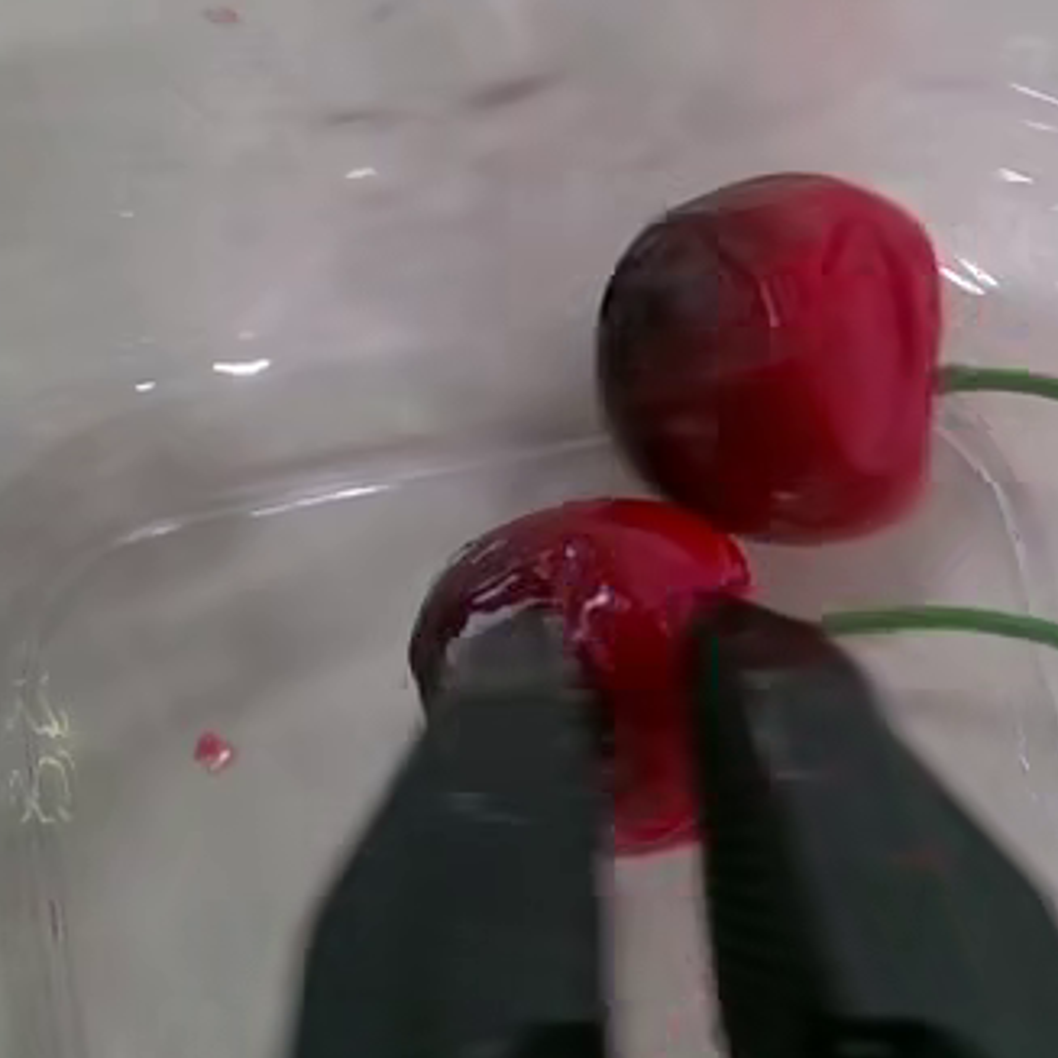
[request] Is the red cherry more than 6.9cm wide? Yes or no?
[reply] no
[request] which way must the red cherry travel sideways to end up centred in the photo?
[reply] left
